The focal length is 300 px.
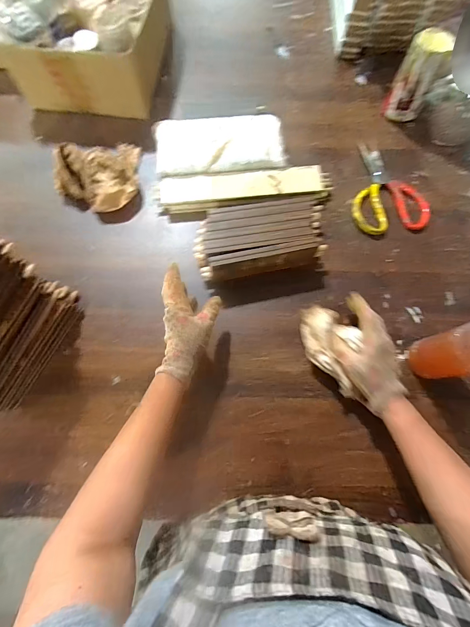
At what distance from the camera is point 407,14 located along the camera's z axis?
59.3 cm

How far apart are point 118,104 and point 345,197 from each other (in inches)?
18.19

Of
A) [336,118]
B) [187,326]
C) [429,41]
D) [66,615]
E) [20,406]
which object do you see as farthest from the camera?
[336,118]

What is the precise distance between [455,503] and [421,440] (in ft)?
0.211

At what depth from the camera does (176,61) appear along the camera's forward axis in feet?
2.140

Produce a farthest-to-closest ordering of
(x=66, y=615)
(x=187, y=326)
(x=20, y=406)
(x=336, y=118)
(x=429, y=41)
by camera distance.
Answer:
1. (x=336, y=118)
2. (x=429, y=41)
3. (x=20, y=406)
4. (x=187, y=326)
5. (x=66, y=615)

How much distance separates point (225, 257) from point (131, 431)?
279 mm

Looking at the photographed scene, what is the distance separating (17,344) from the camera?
420 millimetres

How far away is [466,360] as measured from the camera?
14.81 inches

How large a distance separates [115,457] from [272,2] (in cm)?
108.4

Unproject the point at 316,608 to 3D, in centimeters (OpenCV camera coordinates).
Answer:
(4.9, 17.7, 18.3)

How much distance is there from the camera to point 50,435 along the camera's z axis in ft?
1.482

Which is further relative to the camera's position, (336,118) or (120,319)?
(336,118)

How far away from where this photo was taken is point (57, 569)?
25.2 cm

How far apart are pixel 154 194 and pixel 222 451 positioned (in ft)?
1.497

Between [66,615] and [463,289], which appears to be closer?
[66,615]

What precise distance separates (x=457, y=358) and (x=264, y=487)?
1.021ft

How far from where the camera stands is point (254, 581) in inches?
7.92

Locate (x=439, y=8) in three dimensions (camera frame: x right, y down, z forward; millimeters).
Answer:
(388, -578, 576)

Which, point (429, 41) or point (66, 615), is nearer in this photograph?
point (66, 615)

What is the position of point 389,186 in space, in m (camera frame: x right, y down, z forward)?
(0.289, -0.238, 0.569)

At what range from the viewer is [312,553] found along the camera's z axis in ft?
0.733

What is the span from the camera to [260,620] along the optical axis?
0.178 metres
